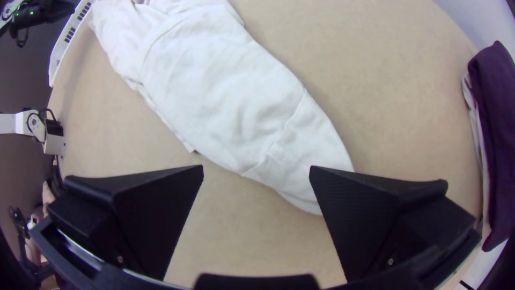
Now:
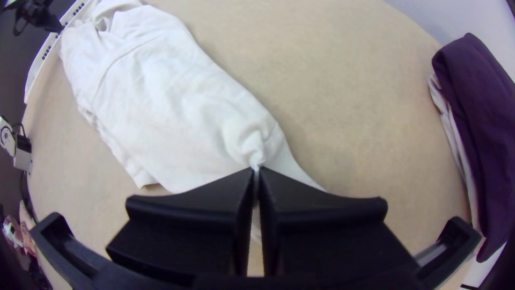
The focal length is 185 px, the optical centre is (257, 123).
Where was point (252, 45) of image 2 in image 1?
[323, 30]
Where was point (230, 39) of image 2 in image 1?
[302, 22]
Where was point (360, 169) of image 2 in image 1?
[409, 148]
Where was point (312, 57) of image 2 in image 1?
[374, 47]
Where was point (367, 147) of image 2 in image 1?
[415, 130]
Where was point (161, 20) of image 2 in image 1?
out of view
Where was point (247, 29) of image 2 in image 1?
[316, 14]
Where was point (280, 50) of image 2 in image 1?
[348, 37]
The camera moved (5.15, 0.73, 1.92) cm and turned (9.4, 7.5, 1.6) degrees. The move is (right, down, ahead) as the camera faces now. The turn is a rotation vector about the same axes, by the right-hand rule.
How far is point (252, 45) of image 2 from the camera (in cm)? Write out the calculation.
Same point in image 1: (323, 30)
Lens distortion: too large to triangulate
Depth by eye ≈ 18.2 cm
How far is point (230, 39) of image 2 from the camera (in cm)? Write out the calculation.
Same point in image 1: (302, 22)
Lens distortion: too large to triangulate
Depth by eye ≈ 18.6 cm
